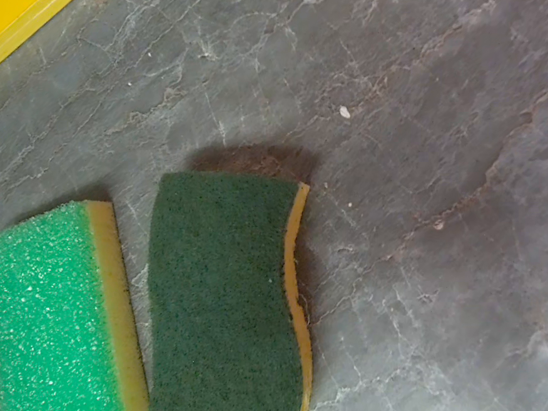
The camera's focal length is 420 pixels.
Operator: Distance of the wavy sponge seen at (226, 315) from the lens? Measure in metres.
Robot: 0.18
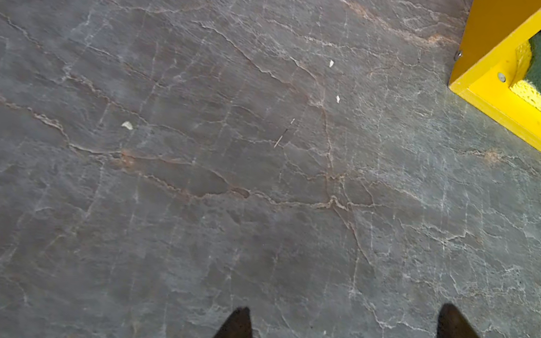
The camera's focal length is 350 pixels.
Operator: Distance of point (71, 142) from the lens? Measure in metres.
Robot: 0.22
